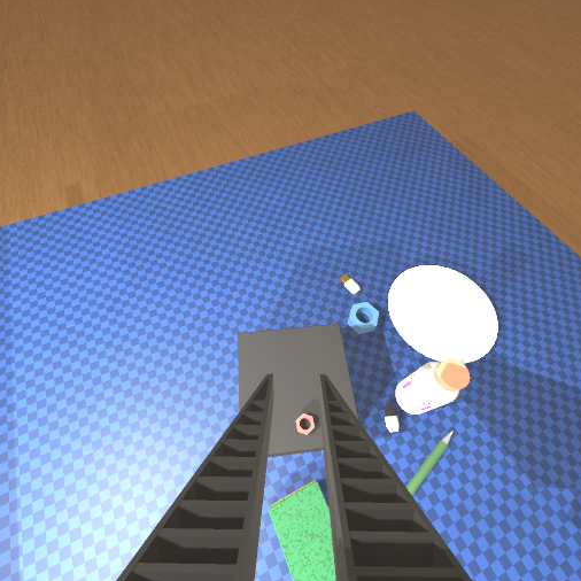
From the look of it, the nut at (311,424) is thirty centimetres from the camera.
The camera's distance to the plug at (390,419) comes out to thirty-nine centimetres.
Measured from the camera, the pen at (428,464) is thirty-seven centimetres away.
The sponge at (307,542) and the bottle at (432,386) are twenty centimetres apart.
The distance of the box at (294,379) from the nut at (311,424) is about five centimetres.
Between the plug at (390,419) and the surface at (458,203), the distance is forty-three centimetres.
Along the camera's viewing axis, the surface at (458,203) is fifty-nine centimetres out.
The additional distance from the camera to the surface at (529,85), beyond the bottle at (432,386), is one hundred seventy-four centimetres.
